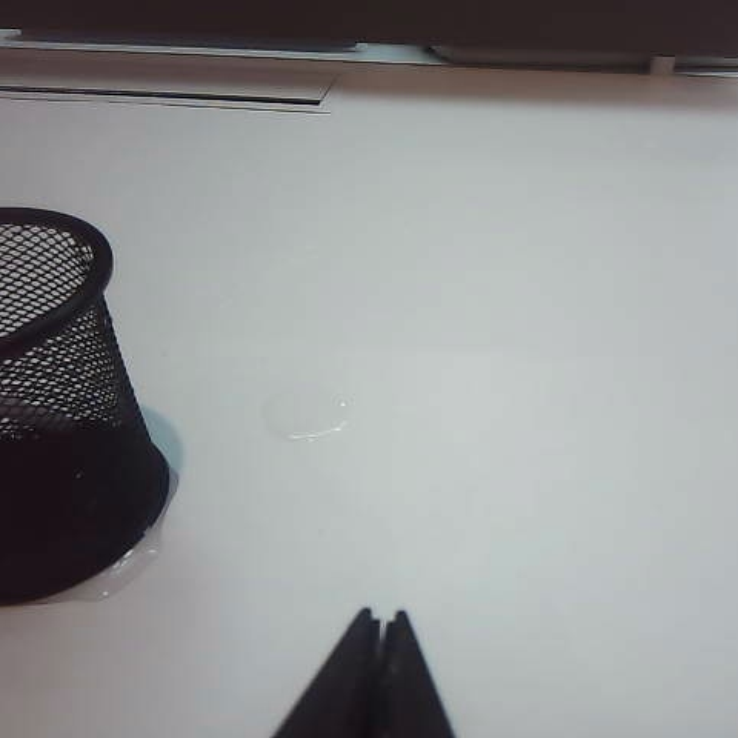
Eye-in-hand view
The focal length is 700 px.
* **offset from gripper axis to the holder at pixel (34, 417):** left by 12 centimeters, down by 4 centimeters
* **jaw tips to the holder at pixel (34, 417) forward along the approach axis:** 10 centimeters
